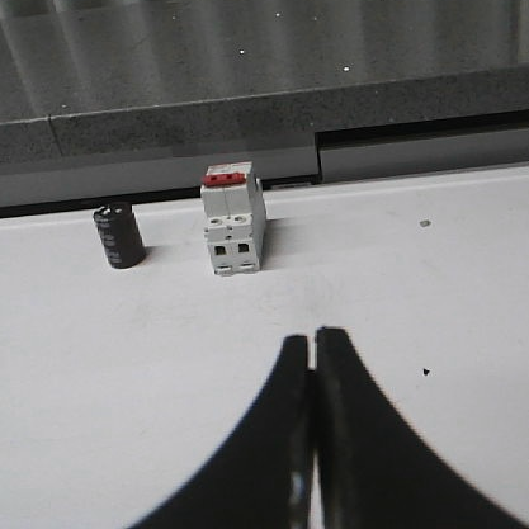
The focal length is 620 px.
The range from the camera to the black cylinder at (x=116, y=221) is 47 centimeters.
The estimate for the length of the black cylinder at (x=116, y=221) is 5 centimeters.
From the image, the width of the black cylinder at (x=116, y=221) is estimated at 3 centimeters.
